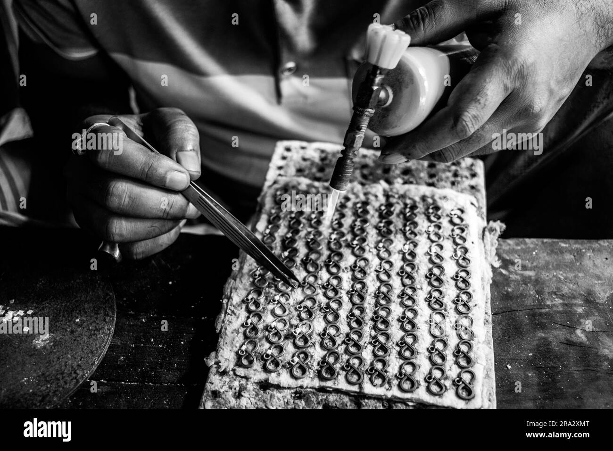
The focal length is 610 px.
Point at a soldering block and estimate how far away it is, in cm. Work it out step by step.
Location: (338, 301)
Endpoints: (201, 404), (483, 208)
Apparent size = √((483 − 201)² + (404 − 208)²) = 343 px
True size ≈ 22.1 cm
Distance from the camera = focal length × true size ÷ apparent size = 610 × 22.1 ÷ 343 = 39.3 cm
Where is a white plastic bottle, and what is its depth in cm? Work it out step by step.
Location: (417, 87)
Endpoints: (368, 126), (469, 45)
Apparent size = √((469 − 368)² + (126 − 45)²) = 129 px
True size ≈ 7.2 cm
Distance from the camera = focal length × true size ÷ apparent size = 610 × 7.2 ÷ 129 = 34.0 cm
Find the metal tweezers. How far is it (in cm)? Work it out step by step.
Location: (222, 219)
Endpoints: (110, 118), (292, 283)
Apparent size = √((292 − 110)² + (283 − 118)²) = 246 px
True size ≈ 15.9 cm
Distance from the camera = focal length × true size ÷ apparent size = 610 × 15.9 ÷ 246 = 39.4 cm
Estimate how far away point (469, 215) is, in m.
0.436
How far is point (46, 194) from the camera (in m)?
0.528
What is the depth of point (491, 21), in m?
0.355
